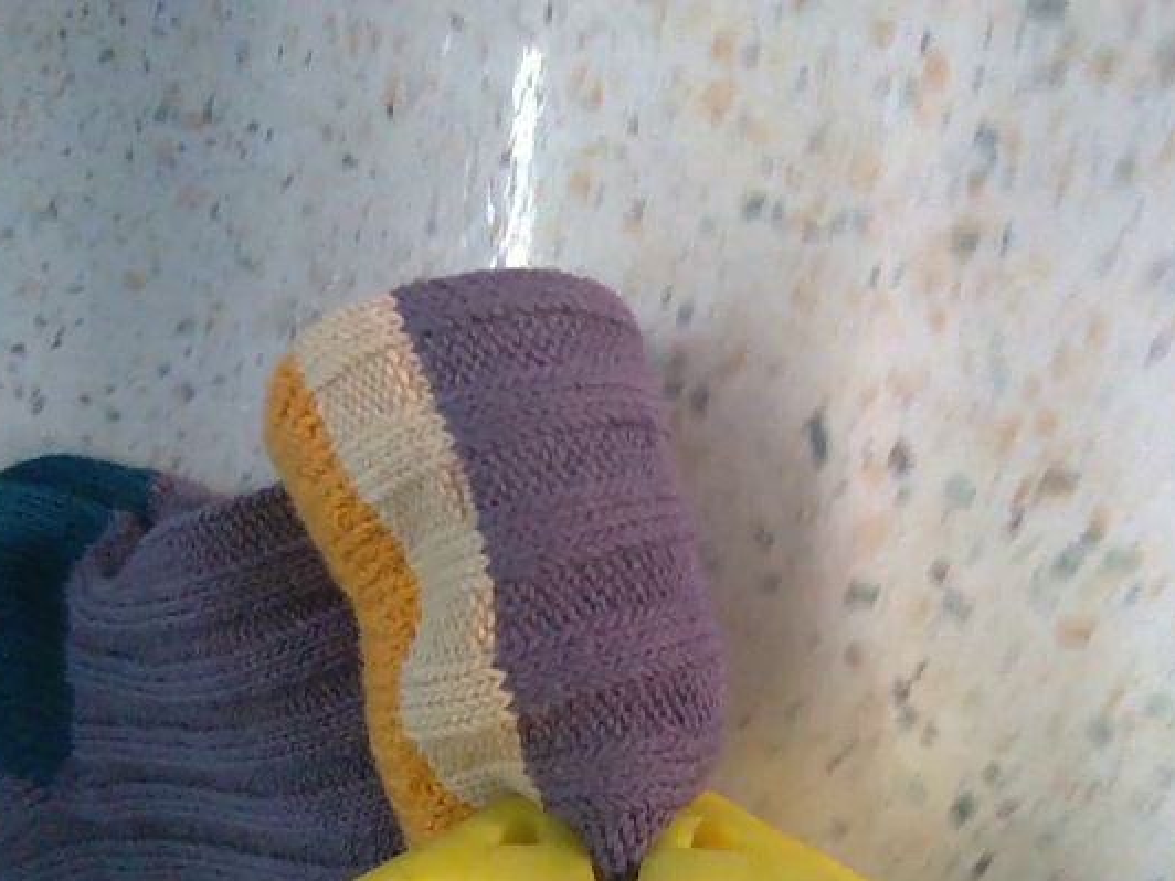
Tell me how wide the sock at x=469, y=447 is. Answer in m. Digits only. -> 0.035
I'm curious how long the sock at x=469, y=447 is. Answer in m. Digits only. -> 0.053
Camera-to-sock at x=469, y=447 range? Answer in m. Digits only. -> 0.078
